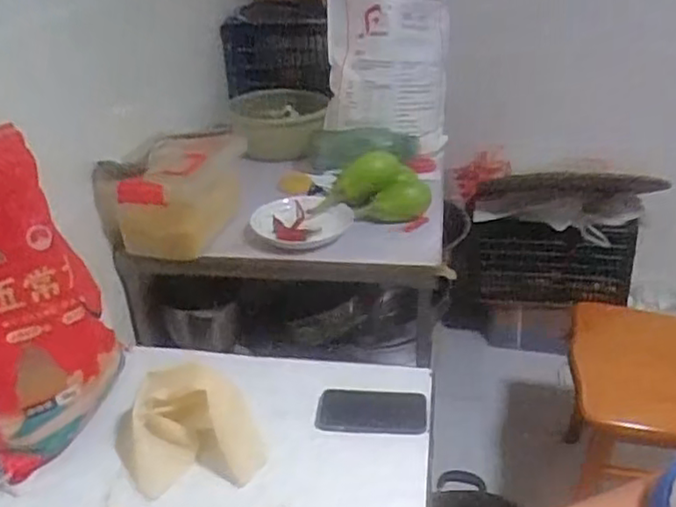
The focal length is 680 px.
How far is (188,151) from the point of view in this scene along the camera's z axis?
142.3 centimetres

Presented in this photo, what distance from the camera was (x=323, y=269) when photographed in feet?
4.214

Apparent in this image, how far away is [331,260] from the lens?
1256mm

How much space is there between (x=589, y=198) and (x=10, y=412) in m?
1.577

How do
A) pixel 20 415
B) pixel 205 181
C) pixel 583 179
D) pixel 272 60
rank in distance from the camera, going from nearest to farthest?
pixel 20 415 → pixel 205 181 → pixel 583 179 → pixel 272 60

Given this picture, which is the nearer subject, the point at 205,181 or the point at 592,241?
the point at 205,181

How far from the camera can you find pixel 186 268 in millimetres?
1316

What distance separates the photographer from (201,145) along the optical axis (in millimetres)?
1430

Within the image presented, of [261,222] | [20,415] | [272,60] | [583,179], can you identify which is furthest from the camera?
[272,60]

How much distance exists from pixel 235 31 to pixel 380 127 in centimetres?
55.7

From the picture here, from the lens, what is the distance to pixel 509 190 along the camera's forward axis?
6.284ft

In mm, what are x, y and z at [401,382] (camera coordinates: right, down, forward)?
(94, 192, 1004)

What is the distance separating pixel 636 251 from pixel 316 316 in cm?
115.5

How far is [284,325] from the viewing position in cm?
150.5

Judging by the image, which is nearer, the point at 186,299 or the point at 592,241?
the point at 186,299

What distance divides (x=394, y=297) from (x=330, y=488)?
0.658 metres

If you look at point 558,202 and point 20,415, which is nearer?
point 20,415

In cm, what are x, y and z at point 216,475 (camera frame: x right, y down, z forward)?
(-15.1, 27.6, 85.0)

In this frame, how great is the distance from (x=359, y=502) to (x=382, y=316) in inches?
27.14

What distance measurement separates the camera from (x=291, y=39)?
1957 mm

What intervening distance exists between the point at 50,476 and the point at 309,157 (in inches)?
38.69

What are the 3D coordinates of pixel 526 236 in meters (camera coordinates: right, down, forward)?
(0.561, -0.051, 1.987)

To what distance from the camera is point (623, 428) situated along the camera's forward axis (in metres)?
1.347
